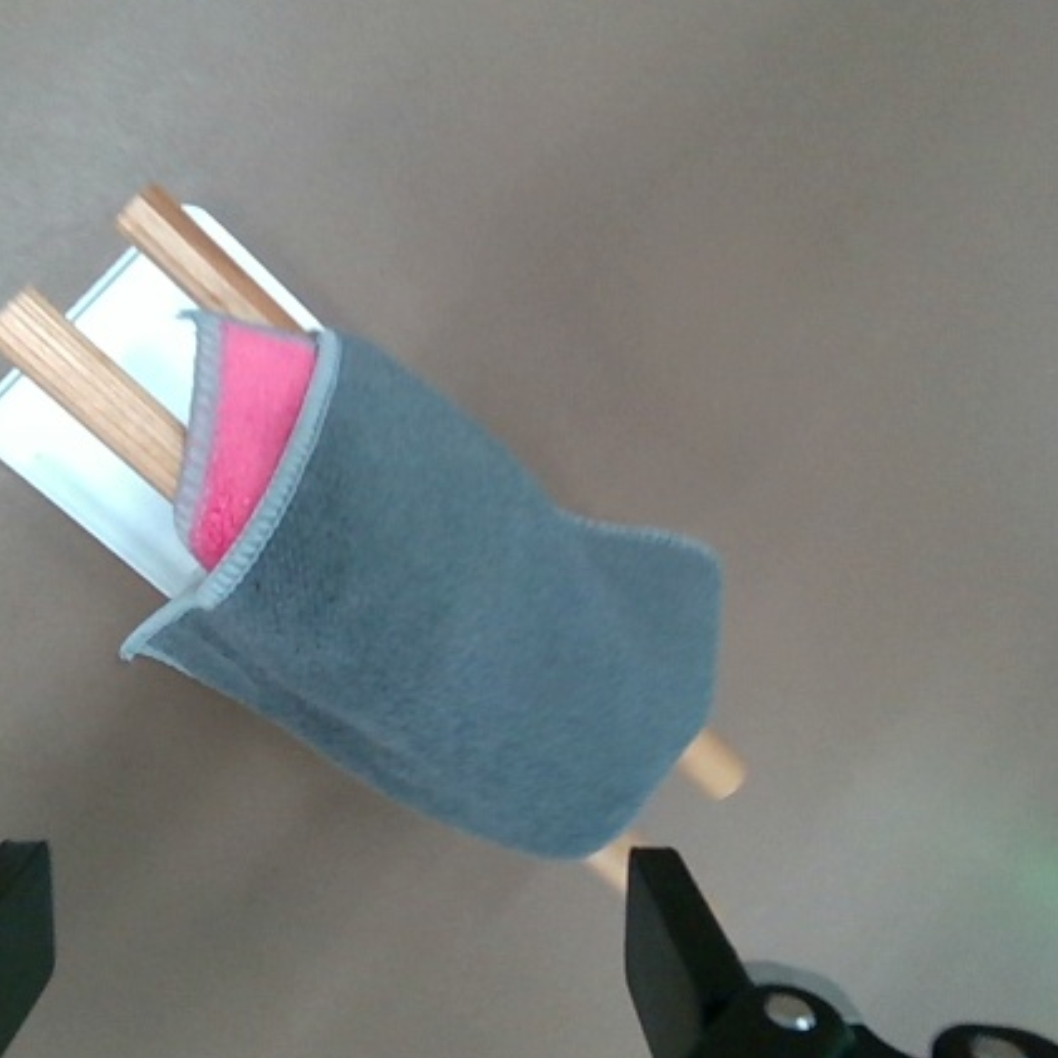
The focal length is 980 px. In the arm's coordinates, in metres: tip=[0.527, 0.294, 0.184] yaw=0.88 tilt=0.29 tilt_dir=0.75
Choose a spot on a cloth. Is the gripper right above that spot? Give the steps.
Cloth: at (501, 657)
Spot straight below the gripper: (260, 690)
Error right in the image ≈ 0.055 m
Error up in the image ≈ 0.012 m
Image right, in the arm's axes = (cos(yaw), sin(yaw)) = (cos(0.88), sin(0.88)) = (0.637, 0.771)
Image up, in the arm's axes = (-sin(yaw), cos(yaw)) = (-0.771, 0.637)
Move = error right × image right + error up × image up = 0.055 × (0.637, 0.771) + 0.012 × (-0.771, 0.637) = (0.026, 0.050) m
Goal = tip + move = (0.527, 0.294) + (0.026, 0.050) = (0.553, 0.344) m
Length of the move = √(0.026² + 0.050²) = 0.056 m
Lined up (within 0.02 m)? 0.056 ≥ 0.02, so no
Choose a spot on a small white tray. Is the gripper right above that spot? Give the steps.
Small white tray: at (126, 312)
Spot straight below the gripper: (260, 690)
Error right in the image ≈ -0.027 m
Error up in the image ≈ 0.105 m
Image right, in the arm's axes = (cos(yaw), sin(yaw)) = (cos(0.88), sin(0.88)) = (0.637, 0.771)
Image up, in the arm's axes = (-sin(yaw), cos(yaw)) = (-0.771, 0.637)
Move = error right × image right + error up × image up = -0.027 × (0.637, 0.771) + 0.105 × (-0.771, 0.637) = (-0.098, 0.046) m
Goal = tip + move = (0.527, 0.294) + (-0.098, 0.046) = (0.429, 0.340) m
Length of the move = √((-0.098)² + 0.046²) = 0.108 m
Lined up (within 0.02 m)? 0.108 ≥ 0.02, so no
